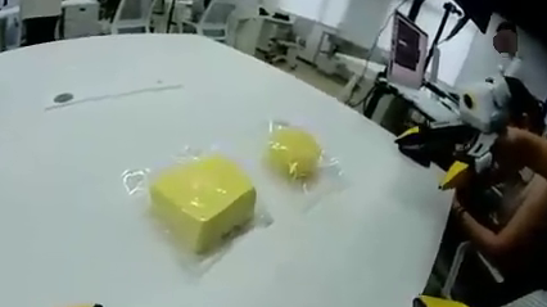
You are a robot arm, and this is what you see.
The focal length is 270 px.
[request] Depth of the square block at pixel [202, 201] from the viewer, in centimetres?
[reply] 24 cm
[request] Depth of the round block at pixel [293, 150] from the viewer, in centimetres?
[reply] 36 cm
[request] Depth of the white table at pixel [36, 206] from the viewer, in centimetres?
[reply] 22 cm
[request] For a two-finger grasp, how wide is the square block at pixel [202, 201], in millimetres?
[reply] 103 mm
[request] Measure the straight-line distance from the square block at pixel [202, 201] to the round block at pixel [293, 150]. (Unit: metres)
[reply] 0.17 m
